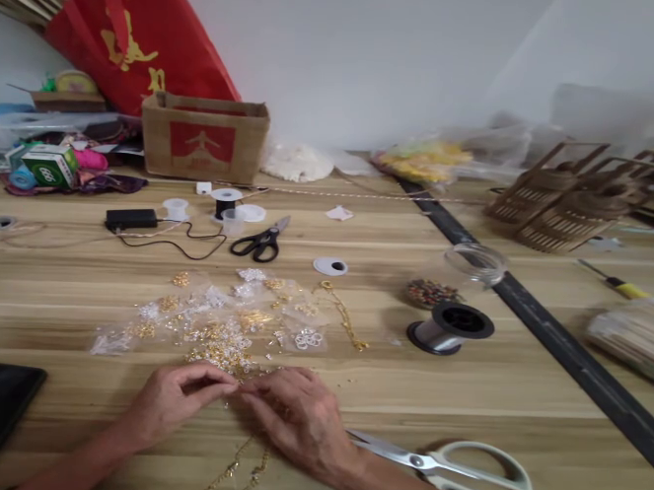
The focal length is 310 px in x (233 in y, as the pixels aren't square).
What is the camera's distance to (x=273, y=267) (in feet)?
1.694

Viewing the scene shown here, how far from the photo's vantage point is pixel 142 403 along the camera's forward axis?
0.687 ft

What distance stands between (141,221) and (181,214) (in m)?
0.083

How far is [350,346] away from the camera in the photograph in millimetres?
414

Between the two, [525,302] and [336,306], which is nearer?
[336,306]

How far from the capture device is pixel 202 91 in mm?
744

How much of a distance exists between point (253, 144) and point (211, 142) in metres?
0.089

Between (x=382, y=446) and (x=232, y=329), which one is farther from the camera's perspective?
(x=232, y=329)

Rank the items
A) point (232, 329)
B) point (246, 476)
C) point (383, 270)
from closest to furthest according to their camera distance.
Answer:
point (246, 476), point (232, 329), point (383, 270)

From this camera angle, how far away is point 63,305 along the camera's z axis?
1.087 ft

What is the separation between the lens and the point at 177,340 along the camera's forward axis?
339 mm

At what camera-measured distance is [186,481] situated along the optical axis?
212 mm

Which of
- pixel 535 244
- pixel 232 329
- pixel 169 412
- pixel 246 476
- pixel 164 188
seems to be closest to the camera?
pixel 169 412

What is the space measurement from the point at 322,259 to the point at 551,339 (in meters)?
0.343

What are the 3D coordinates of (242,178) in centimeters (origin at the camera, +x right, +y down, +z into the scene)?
(-19.7, -20.9, 74.9)

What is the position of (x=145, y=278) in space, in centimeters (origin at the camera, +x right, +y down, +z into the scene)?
(-27.3, 6.1, 41.8)

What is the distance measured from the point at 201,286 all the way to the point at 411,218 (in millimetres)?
507

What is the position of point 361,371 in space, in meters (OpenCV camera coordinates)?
(0.045, 0.205, 0.385)

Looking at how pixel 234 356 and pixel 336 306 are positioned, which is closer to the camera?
pixel 234 356

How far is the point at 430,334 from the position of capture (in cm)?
45.6

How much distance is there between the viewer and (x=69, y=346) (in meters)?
0.284

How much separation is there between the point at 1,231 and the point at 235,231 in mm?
446

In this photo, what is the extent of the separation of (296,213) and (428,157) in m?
0.435
